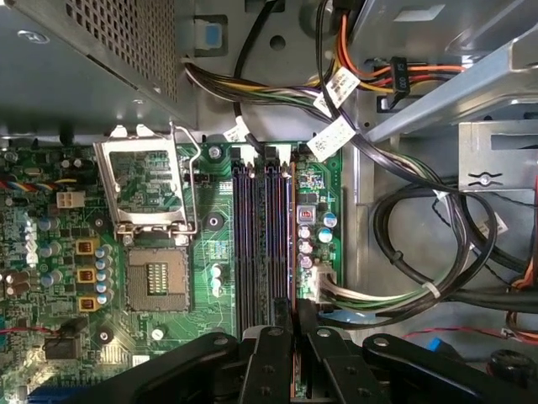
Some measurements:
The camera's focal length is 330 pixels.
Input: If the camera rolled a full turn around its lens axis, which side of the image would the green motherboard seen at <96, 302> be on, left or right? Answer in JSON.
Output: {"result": "left"}
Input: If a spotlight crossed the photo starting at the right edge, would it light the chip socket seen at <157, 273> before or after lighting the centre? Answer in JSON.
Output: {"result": "after"}
